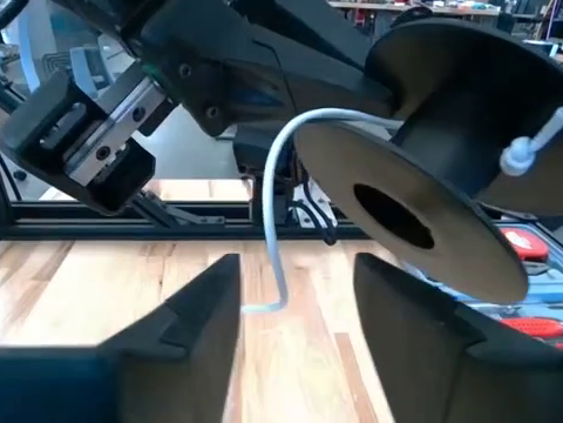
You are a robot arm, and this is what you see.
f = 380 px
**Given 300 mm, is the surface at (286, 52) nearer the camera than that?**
Yes.

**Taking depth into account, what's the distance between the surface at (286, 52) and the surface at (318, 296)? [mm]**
343 mm.

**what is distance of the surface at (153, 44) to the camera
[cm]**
12.6 cm.

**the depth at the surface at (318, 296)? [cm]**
42.9 cm.

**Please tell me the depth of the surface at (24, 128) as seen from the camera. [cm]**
13.5 cm.

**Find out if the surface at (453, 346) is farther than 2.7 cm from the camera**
Yes.

